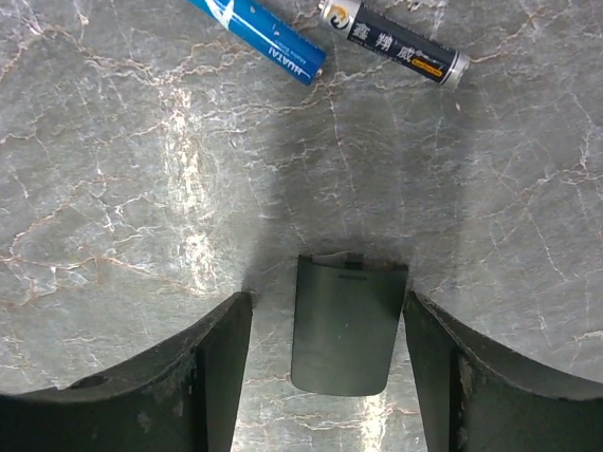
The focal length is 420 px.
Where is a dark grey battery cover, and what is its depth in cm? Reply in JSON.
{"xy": [346, 326], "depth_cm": 14.7}
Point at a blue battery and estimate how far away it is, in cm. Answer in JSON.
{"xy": [255, 37], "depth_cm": 10.9}
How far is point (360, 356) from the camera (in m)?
0.153
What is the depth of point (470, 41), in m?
0.117
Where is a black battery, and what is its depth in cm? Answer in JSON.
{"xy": [406, 55], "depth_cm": 11.1}
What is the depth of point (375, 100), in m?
0.124
